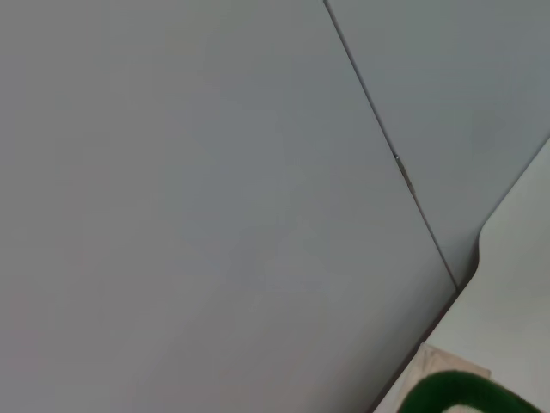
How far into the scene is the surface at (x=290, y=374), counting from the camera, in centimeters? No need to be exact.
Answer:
43
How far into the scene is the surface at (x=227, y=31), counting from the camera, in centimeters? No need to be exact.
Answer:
31
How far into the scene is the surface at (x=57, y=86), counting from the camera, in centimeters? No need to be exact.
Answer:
26
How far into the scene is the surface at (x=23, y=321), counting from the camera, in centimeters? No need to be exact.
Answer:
28
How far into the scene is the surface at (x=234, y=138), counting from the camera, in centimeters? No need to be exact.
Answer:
33
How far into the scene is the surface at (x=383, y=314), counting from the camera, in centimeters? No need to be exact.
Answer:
48
